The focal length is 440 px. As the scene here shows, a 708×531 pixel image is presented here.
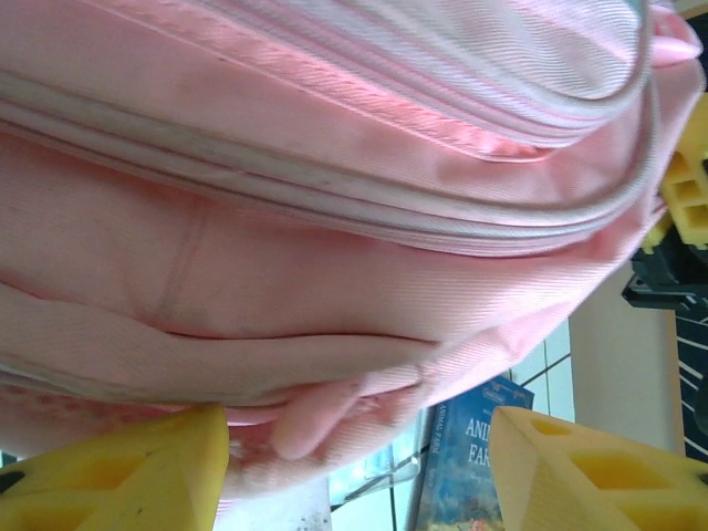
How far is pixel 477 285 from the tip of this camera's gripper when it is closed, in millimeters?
40

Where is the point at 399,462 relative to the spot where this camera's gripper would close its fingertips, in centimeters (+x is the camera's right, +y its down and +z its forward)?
(3.1, 9.9, 20.4)

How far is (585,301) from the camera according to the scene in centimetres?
60.7

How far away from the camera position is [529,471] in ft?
0.247

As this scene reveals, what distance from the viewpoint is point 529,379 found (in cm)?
47.1

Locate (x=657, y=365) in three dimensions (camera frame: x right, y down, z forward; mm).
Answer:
(396, 126, 561)

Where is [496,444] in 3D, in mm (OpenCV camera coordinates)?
(30, 37, 91)

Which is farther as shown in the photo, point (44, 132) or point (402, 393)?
point (402, 393)

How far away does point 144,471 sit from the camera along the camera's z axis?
65 millimetres

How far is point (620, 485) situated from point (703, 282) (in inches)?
6.61

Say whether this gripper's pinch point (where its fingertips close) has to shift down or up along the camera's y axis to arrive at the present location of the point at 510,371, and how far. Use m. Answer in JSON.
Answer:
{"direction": "down", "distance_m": 0.069}

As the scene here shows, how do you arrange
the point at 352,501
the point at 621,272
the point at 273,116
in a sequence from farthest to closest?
the point at 621,272 → the point at 352,501 → the point at 273,116

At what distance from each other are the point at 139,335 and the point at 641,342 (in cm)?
65.1

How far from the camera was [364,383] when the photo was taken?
9.1cm

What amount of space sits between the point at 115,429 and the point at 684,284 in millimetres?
230

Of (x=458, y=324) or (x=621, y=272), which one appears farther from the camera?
(x=621, y=272)

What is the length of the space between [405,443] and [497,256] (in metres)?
0.236

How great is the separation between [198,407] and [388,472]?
0.767ft

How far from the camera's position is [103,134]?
0.246 feet

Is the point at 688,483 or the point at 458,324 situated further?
the point at 458,324

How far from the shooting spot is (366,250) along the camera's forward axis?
0.308 feet

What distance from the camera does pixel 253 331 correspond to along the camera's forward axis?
0.289 feet

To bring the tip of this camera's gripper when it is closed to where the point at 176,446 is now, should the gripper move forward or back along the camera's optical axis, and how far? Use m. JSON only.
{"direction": "back", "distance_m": 0.021}

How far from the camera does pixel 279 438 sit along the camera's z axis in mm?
90

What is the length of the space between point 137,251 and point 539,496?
0.272 ft

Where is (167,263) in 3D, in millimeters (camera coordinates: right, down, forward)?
(-35, -1, 84)

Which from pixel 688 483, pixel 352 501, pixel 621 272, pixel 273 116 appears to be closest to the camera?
pixel 688 483
